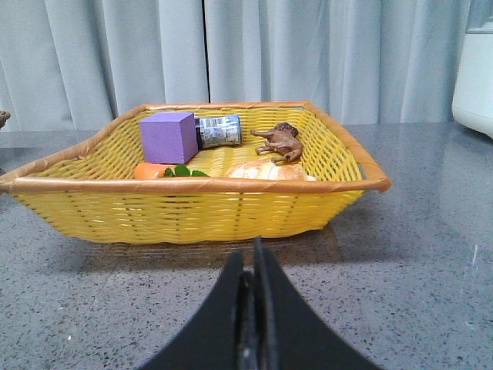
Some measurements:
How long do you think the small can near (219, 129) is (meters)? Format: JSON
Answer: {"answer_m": 0.067}
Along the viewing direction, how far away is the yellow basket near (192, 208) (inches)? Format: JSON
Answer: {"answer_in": 11.0}
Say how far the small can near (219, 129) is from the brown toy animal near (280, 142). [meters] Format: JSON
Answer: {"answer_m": 0.102}
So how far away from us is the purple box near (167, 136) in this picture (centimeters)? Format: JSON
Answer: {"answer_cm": 51.1}
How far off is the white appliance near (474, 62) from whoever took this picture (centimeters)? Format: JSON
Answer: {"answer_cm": 60.3}
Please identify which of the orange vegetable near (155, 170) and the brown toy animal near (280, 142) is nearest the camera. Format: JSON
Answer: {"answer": "orange vegetable"}
